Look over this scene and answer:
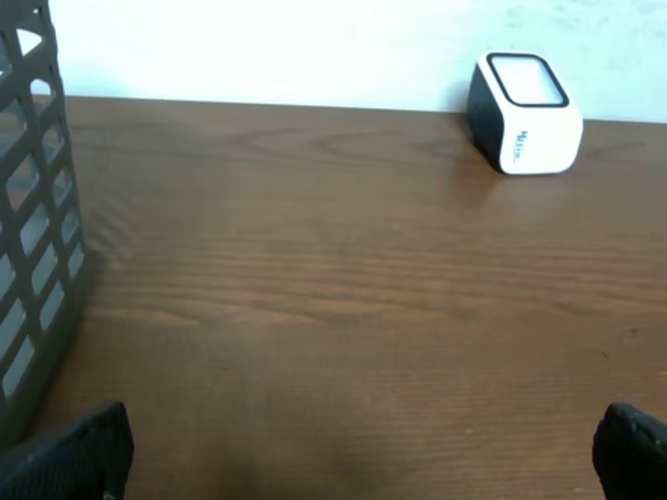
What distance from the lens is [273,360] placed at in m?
0.28

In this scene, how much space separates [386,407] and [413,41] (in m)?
0.43

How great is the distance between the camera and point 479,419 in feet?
0.86

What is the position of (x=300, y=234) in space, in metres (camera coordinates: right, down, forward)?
(-0.025, -0.012, 0.384)

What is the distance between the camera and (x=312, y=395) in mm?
268

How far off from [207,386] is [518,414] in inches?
6.81

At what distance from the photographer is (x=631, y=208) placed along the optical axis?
1.479ft

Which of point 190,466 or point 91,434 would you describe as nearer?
point 91,434

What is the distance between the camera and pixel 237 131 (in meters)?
0.51

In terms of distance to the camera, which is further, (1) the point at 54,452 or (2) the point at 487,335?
(2) the point at 487,335

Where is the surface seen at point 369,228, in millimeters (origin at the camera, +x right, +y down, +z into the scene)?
(30, -18, 396)

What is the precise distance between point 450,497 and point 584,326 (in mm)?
165

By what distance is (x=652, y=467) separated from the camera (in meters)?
0.07

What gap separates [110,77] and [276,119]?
0.606 feet

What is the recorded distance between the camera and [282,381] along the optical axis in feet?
0.90

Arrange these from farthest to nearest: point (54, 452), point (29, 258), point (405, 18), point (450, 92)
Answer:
point (450, 92) → point (405, 18) → point (29, 258) → point (54, 452)

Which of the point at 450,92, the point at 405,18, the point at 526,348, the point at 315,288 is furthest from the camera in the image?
the point at 450,92

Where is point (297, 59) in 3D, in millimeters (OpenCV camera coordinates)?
(-39, -211, 548)

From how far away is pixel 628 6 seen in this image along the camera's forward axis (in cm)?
54.0

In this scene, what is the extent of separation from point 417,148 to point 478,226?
0.467 feet

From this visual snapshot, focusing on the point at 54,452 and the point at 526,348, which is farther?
the point at 526,348

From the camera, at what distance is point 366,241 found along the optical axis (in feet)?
1.25

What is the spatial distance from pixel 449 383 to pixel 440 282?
89 millimetres
